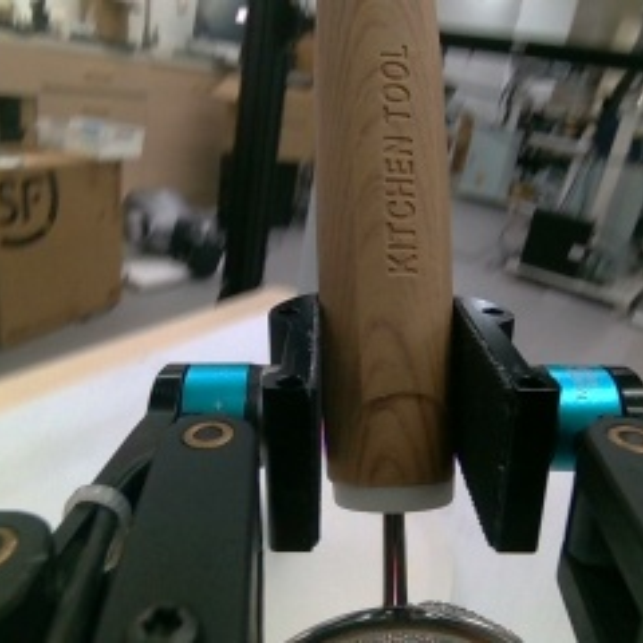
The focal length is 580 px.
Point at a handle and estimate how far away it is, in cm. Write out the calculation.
Pixel: (381, 143)
Opposite edges: (319, 257), (447, 254)
Size in pixels = sqrt((447 - 319)^2 + (257 - 254)^2) = 128 px
True size: about 2.0 cm
Distance = focal length * true size / size in pixels = 580 * 2.0 / 128 = 9.1 cm
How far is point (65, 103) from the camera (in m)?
2.484
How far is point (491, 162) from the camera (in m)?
4.627
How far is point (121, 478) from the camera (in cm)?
6.8
